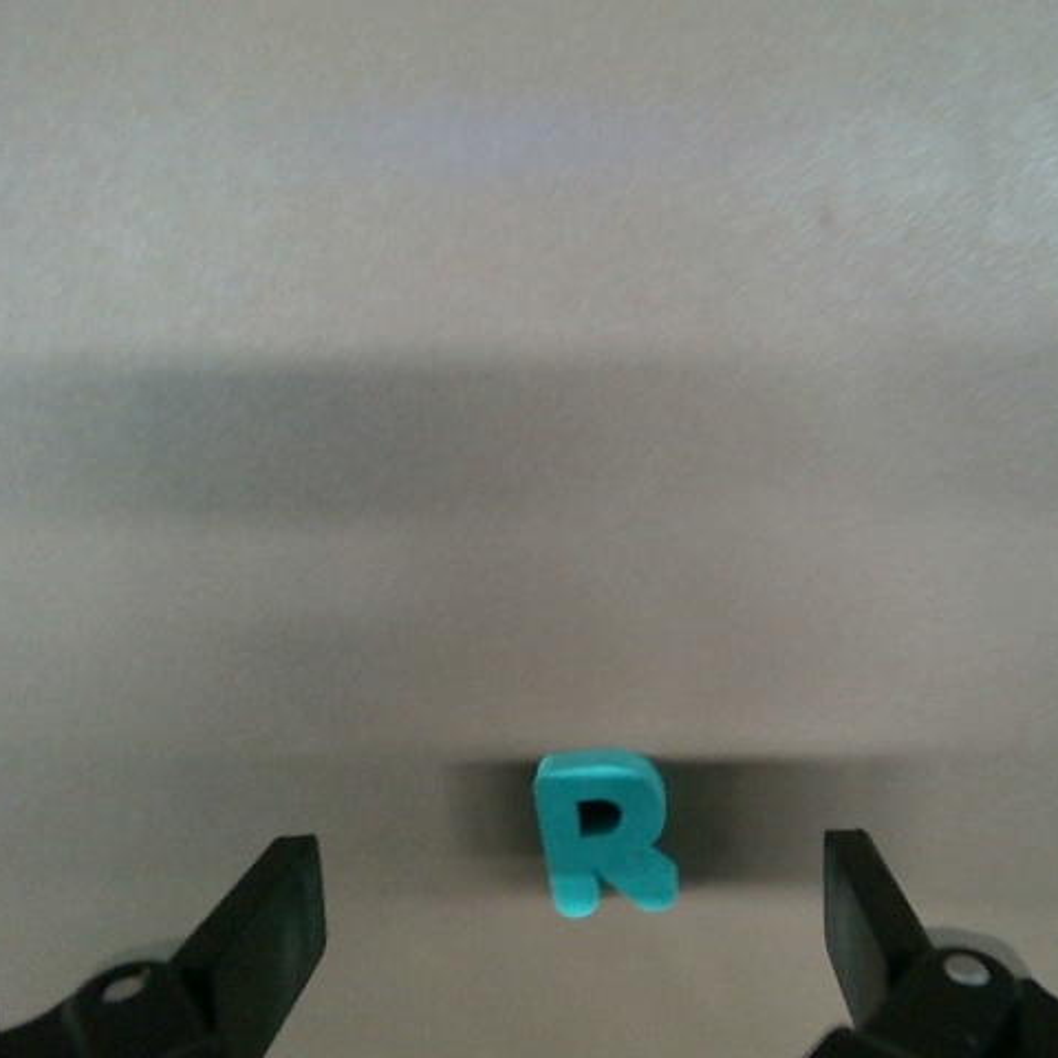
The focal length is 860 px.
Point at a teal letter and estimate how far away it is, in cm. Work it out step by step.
Position in the image: (598, 799)
Edges: (593, 751), (613, 884)
Span in pixels = √((613 - 593)² + (884 - 751)²) = 134 px
Real span ≈ 2.8 cm
Depth = focal length × real span / span in pixels = 860 × 2.8 / 134 = 18.0 cm
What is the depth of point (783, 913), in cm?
18.0
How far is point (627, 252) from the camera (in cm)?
15.1
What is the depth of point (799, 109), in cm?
14.4
